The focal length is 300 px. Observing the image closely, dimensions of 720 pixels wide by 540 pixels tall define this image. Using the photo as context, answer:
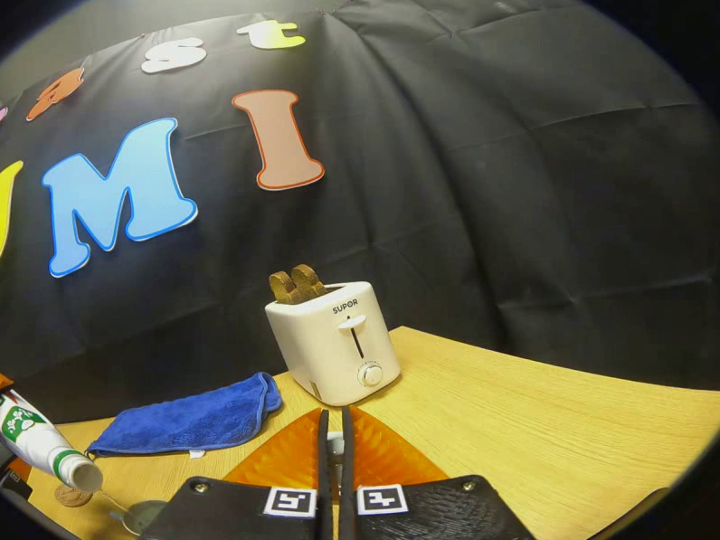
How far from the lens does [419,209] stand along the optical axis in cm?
59.7

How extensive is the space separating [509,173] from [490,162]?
0.04 m

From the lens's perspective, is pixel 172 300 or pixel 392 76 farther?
pixel 392 76

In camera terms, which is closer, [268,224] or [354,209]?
[268,224]

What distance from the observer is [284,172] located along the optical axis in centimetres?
57.7

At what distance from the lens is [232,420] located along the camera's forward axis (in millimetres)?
301

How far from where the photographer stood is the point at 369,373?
0.33 m

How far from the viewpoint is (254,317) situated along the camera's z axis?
514 mm

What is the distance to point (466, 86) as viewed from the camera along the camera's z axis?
45.5 cm

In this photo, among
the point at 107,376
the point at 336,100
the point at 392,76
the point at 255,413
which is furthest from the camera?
the point at 336,100

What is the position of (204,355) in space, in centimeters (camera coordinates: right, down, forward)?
(-29.0, 18.3, 46.1)

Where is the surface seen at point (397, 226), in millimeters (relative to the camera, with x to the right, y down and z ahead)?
(85, -110, 631)

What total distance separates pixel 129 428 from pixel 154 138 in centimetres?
63.9

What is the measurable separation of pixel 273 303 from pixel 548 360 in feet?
1.67

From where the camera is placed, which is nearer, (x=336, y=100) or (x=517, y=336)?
(x=517, y=336)

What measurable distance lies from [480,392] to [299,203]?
51.3 centimetres

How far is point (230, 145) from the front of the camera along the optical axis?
521 mm

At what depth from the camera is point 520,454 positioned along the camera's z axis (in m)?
0.15

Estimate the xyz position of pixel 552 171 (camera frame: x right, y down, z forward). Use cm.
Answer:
(33.8, -19.7, 39.2)

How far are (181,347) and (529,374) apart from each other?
555mm

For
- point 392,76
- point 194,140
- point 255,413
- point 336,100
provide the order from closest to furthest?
point 255,413
point 194,140
point 392,76
point 336,100

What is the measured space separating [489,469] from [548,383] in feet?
0.43

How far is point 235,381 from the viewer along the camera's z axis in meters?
0.48
